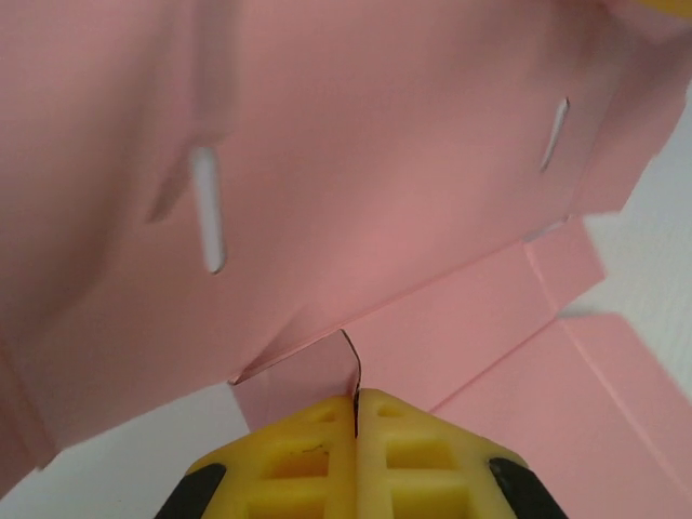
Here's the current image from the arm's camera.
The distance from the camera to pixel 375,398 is nine centimetres.
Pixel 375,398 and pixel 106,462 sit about seventeen centimetres from each other.
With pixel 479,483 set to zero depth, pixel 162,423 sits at fourteen centimetres.
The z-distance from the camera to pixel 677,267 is twenty-three centimetres.
